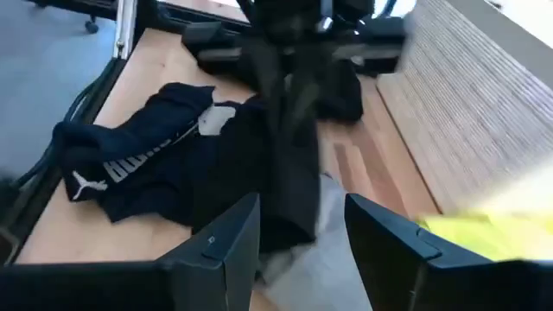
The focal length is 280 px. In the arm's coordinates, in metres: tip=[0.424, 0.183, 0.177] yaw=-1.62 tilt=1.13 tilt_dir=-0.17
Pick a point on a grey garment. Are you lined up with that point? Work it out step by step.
Grey garment: pixel (312, 279)
Where the gripper would land if lowered vertically: below the image
Offset right in the image: about 0.046 m
Offset up in the image: about 0.021 m
Image right, in the arm's axes = (cos(yaw), sin(yaw)) = (cos(-1.62), sin(-1.62)) = (-0.049, -0.999)
Image up, in the arm's axes = (-sin(yaw), cos(yaw)) = (0.999, -0.049)
Move = offset right * image right + offset up * image up = 0.046 * (-0.049, -0.999) + 0.021 * (0.999, -0.049) = (0.019, -0.047) m
Goal = tip + move = (0.424, 0.183) + (0.019, -0.047) = (0.443, 0.136) m
Length of the move = sqrt(0.019^2 + (-0.047)^2) = 0.051 m
Lined up (within 0.02 m)? 0.051 >= 0.02, so no
